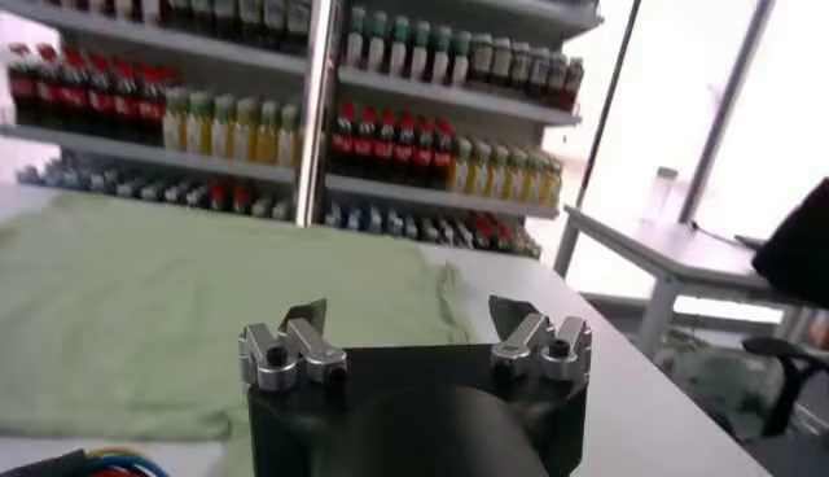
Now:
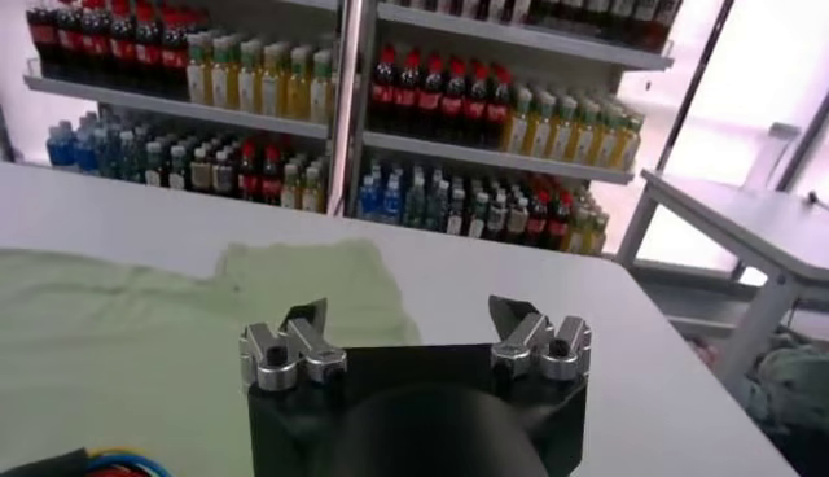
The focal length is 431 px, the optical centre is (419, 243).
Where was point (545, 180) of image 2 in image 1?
[487, 219]
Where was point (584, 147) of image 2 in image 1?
[517, 188]
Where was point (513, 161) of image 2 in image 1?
[458, 201]
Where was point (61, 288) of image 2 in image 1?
[128, 268]
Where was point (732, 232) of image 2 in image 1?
[635, 249]
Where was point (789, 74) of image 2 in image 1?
[674, 132]
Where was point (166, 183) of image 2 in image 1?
hidden
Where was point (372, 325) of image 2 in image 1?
[365, 294]
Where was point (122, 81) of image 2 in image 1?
[97, 129]
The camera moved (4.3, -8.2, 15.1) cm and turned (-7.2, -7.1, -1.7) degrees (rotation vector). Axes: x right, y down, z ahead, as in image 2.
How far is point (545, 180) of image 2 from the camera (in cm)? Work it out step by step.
Match in image 1: (487, 219)
Lens distortion: small
Corrected for the turn = (487, 219) rotated by (7.2, 7.1, 1.7) degrees = (546, 165)
Shift in y = 165 - 180 = -15 px
Pixels from centre = 165 - 243 = -78 px
Depth = (focal length * move down - pixels from centre * move ahead) / shift = (431 * (-8.2) - (-78) * 15.1) / (-15) = (-3534.2 - (-1177.8)) / (-15) = -2356.4 / (-15) = 157.1 cm
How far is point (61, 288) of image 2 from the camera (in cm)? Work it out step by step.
Match in image 1: (128, 268)
Lens distortion: small
Corrected for the turn = (128, 268) rotated by (7.2, 7.1, 1.7) degrees = (200, 207)
Shift in x = 200 - 61 = 139 px
Pixels from centre = 200 - 419 = -219 px
Depth = (focal length * move right - pixels from centre * move ahead) / shift = (431 * 4.3 - (-219) * 15.1) / 139 = (1853.3 - (-3306.9)) / 139 = 5160.2 / 139 = 37.1 cm
